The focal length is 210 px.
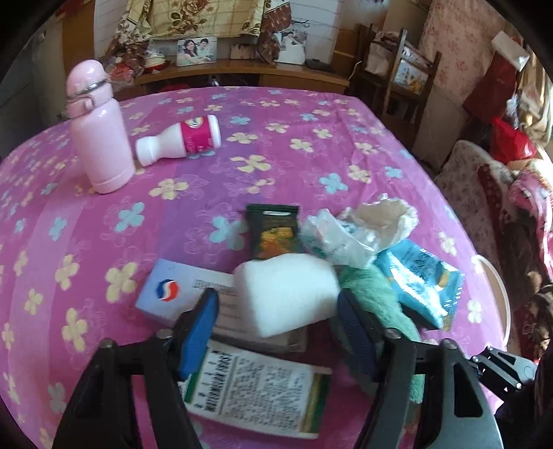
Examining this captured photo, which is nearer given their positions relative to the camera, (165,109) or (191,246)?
(191,246)

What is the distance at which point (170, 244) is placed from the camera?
0.18 m

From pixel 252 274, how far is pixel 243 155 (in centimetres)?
20.6

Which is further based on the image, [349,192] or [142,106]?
[142,106]

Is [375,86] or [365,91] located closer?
[375,86]

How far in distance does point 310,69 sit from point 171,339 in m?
1.53

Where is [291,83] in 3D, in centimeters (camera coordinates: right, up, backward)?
(9.0, 91.3, -101.5)

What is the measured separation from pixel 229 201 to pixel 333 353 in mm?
173

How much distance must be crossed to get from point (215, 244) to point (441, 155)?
5.677 feet

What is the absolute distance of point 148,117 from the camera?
1.088 ft

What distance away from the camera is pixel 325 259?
0.13m

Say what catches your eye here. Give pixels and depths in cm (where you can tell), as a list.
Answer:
- pink flask [100,131]
- dark sachet [275,235]: 16.2 cm
- pink flowered tablecloth [277,145]: 29.2 cm
- green-and-white box [256,387]: 9.9 cm
- tipped white-and-pink bottle [180,140]: 22.0 cm
- white sponge block [287,297]: 10.9 cm

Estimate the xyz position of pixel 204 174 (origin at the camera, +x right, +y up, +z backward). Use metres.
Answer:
(-0.086, 0.074, -0.235)

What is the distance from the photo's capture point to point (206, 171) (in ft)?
0.79

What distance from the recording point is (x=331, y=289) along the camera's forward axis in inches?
4.61

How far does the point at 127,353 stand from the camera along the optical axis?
6.2cm

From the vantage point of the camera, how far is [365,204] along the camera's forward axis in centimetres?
19.7

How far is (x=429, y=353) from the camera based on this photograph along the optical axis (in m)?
0.06
